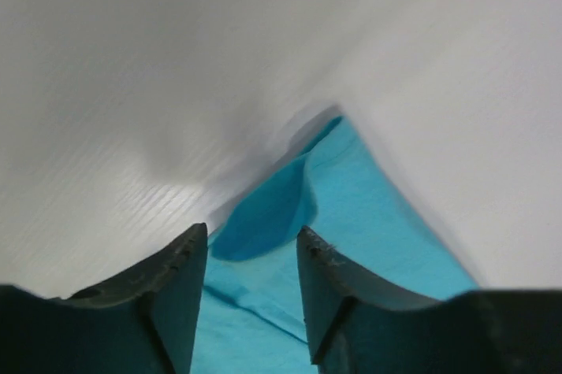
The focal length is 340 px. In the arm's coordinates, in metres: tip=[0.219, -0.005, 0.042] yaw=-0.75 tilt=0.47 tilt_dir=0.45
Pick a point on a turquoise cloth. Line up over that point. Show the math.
Turquoise cloth: pixel (368, 224)
Spot straight below the gripper: (238, 195)
Offset right in the image ≈ 0.078 m
Offset up in the image ≈ -0.026 m
Image right, in the arm's axes = (cos(yaw), sin(yaw)) = (cos(-0.75), sin(-0.75)) = (0.732, -0.682)
Image up, in the arm's axes = (-sin(yaw), cos(yaw)) = (0.682, 0.732)
Move = offset right × image right + offset up × image up = 0.078 × (0.732, -0.682) + (-0.026) × (0.682, 0.732) = (0.039, -0.072) m
Goal = tip + move = (0.219, -0.005) + (0.039, -0.072) = (0.258, -0.077) m
Length of the move = √(0.039² + (-0.072)²) = 0.082 m
Lined up to begin with (within 0.02 m)? 0.082 ≥ 0.02, so no
